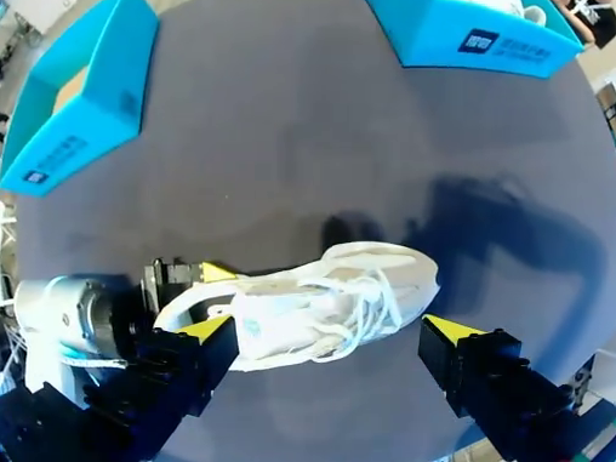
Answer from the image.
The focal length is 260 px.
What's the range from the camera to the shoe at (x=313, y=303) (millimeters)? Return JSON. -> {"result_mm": 203}
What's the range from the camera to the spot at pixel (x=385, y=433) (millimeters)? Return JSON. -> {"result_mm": 273}
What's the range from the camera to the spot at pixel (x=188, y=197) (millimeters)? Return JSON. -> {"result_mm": 303}
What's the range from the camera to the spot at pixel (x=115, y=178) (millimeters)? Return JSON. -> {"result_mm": 313}
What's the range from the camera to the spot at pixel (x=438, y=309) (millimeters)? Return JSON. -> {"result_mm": 280}
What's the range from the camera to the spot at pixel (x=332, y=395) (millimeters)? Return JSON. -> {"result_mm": 282}
